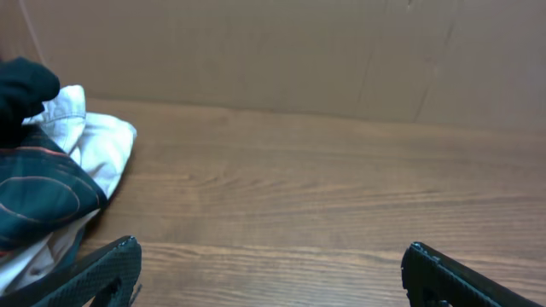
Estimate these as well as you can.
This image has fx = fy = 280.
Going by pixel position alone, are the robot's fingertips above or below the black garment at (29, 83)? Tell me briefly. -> The robot's fingertips appear below the black garment at (29, 83) in the photo.
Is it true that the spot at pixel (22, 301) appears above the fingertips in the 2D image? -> No.
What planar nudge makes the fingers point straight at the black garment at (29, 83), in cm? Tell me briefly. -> The move is 20.7 cm left and 2.3 cm up.
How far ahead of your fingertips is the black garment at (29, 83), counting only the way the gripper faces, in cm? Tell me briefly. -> 16.4 cm.
